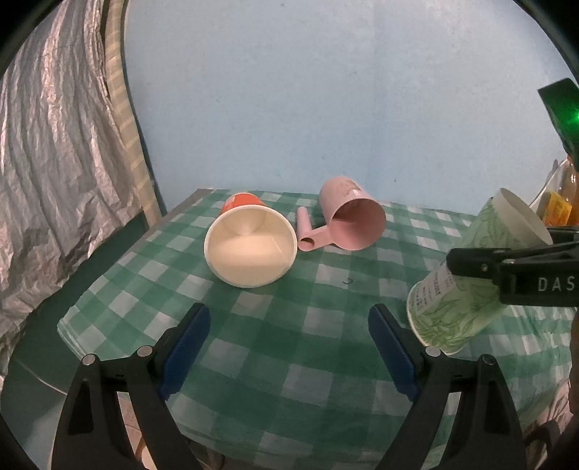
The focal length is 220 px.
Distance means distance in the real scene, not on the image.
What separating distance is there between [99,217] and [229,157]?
315 millimetres

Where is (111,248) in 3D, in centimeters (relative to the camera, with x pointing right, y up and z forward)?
(-38.6, -1.0, 37.5)

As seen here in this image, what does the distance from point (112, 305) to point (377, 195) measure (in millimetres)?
463

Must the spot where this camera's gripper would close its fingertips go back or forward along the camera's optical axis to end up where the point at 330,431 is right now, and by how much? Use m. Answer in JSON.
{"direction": "back", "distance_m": 0.021}

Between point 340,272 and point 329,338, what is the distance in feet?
0.283

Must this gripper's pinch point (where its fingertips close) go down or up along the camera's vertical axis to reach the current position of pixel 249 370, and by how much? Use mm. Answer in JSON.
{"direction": "down", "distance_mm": 64}

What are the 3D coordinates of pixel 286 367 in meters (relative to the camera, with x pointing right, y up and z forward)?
(-0.001, -0.096, 0.154)

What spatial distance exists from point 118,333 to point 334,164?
0.414m

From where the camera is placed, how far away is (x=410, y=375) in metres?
0.061

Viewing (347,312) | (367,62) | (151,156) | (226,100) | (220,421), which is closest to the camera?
(220,421)

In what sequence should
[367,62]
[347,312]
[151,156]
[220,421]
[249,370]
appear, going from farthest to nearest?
[151,156] > [367,62] > [347,312] > [249,370] > [220,421]

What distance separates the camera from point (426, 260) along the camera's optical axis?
259 mm

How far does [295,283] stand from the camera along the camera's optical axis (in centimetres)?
22.9

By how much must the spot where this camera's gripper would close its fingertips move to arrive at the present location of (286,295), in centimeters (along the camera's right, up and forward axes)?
(-0.1, -1.7, 8.4)

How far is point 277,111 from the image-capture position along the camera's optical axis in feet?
1.136

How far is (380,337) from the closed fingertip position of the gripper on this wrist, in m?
0.059

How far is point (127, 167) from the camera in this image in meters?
0.372

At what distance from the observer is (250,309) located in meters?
0.201

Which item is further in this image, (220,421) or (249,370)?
(249,370)

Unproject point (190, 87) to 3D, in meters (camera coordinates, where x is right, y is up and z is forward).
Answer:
(-0.194, 0.312, 0.332)

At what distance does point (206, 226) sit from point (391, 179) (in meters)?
0.338

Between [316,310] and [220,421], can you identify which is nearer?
[220,421]

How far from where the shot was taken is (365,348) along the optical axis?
165 millimetres

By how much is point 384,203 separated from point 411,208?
0.191 feet

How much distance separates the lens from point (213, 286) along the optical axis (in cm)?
22.3

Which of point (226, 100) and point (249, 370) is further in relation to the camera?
point (226, 100)

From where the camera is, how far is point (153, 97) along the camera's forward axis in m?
0.347
